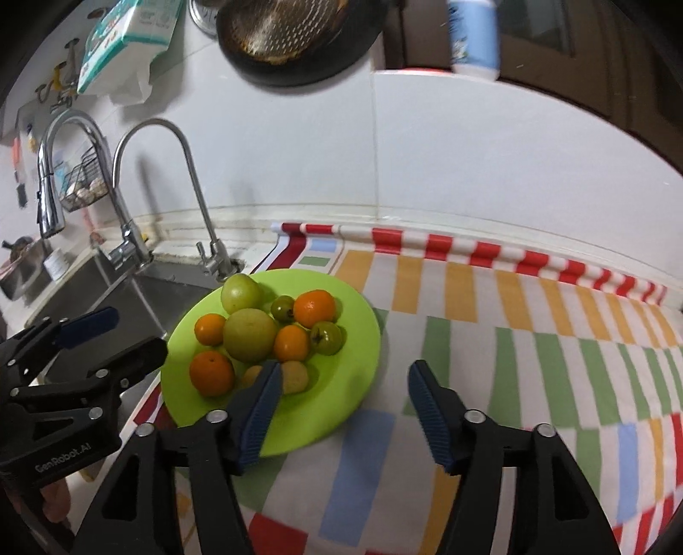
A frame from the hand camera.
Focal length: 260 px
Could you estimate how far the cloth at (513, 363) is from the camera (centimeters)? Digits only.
21.1

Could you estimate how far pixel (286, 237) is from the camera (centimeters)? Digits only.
40.7

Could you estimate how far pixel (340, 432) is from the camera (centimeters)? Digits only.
18.2

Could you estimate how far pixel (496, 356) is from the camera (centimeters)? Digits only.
21.9

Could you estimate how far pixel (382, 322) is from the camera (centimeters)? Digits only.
26.8

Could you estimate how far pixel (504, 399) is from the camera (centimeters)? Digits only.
18.5

